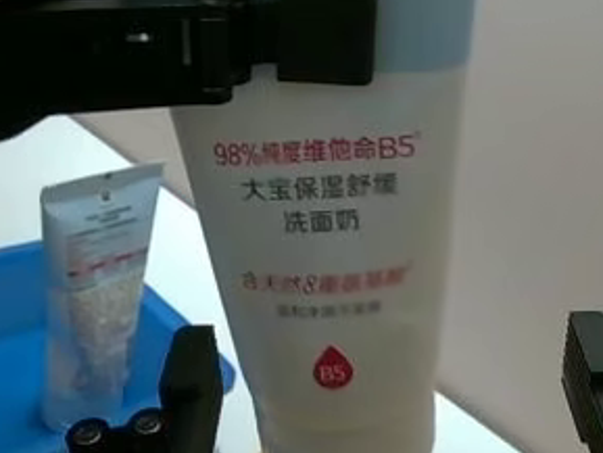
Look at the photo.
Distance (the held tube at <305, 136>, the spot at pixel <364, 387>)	2.5 inches
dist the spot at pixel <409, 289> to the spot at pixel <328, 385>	1.2 inches
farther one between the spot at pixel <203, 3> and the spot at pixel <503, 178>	the spot at pixel <503, 178>
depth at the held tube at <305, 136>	5.8 inches
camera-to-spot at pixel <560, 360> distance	22.3 inches
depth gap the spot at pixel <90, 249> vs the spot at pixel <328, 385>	10.4 inches
